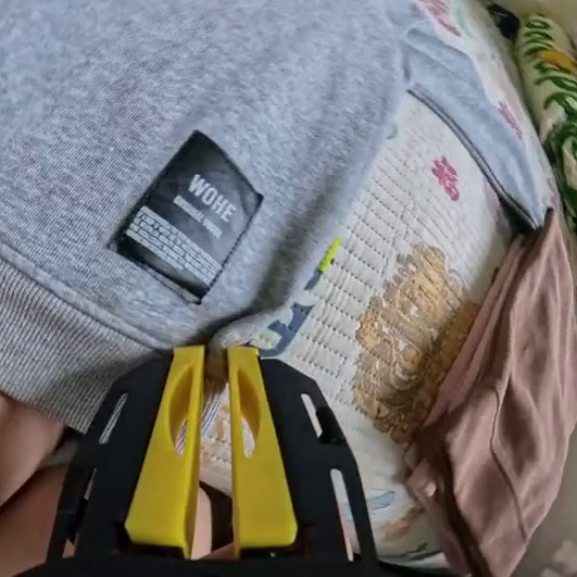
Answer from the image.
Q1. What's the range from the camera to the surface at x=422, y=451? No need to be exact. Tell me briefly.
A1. Somewhere near 31cm.

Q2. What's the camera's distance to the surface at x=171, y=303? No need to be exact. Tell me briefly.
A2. Depth: 19cm.

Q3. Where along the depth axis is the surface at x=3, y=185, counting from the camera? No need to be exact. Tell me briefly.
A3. 13cm from the camera.

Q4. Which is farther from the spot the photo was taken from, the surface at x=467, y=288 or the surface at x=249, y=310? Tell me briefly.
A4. Looks like the surface at x=467, y=288.

